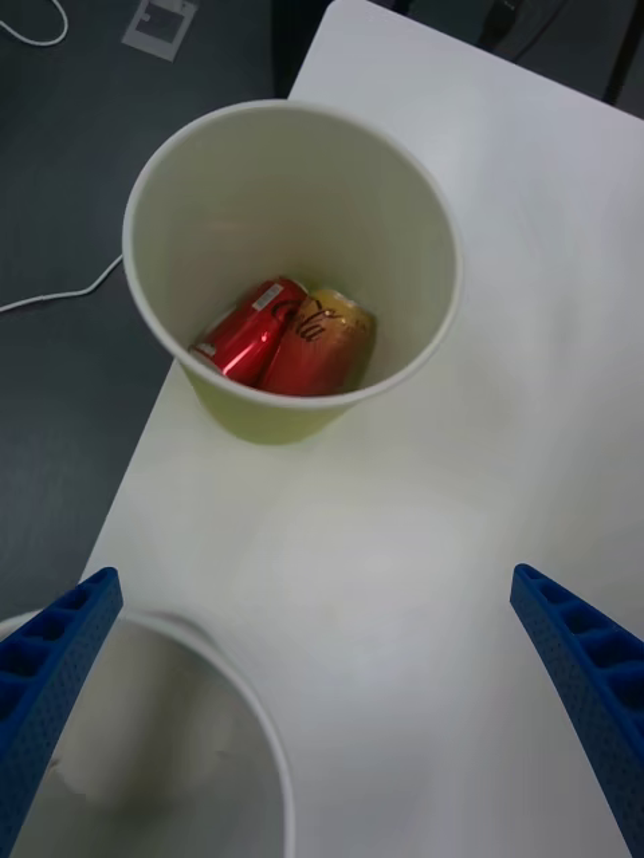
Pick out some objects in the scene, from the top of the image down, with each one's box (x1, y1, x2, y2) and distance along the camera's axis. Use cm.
- light green bucket: [123, 102, 462, 444]; 39.3 cm
- white cable: [0, 256, 122, 314]; 134.7 cm
- red soda can: [191, 278, 307, 386]; 46.0 cm
- red soda can: [259, 288, 376, 397]; 44.8 cm
- white bucket: [12, 613, 294, 858]; 44.0 cm

